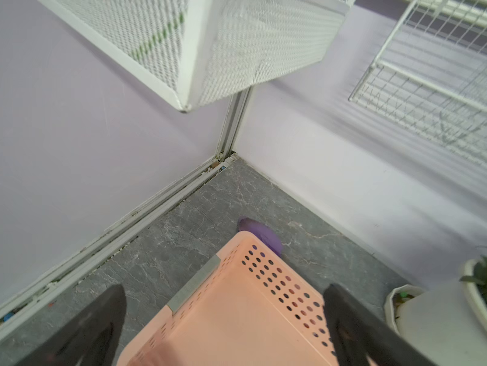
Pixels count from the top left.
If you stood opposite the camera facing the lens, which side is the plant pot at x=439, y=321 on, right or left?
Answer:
left
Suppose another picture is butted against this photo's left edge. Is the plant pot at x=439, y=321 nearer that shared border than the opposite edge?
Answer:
no
